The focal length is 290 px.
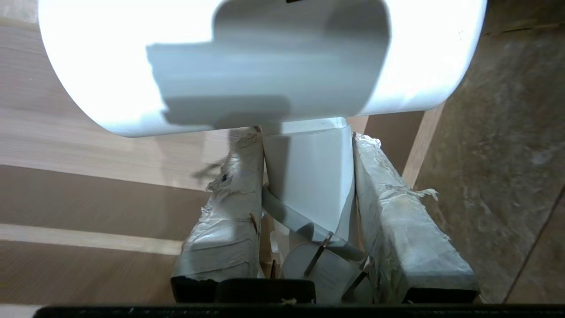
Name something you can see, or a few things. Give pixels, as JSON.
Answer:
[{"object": "bundled light-grey cord", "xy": [304, 225]}]

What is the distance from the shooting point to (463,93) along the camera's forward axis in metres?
0.34
